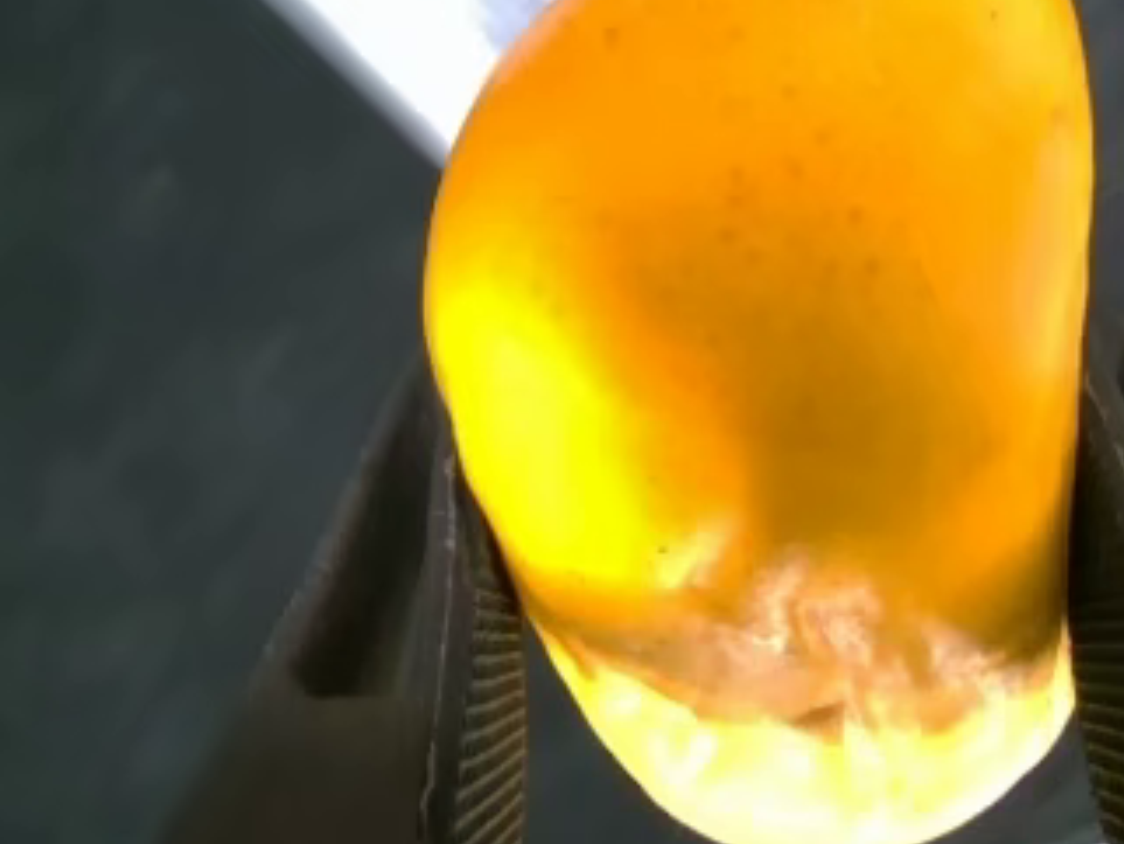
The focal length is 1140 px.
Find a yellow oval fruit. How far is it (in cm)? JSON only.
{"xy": [754, 260], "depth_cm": 7.4}
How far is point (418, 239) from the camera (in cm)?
19.6
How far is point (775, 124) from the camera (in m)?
0.07
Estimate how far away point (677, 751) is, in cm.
9.8
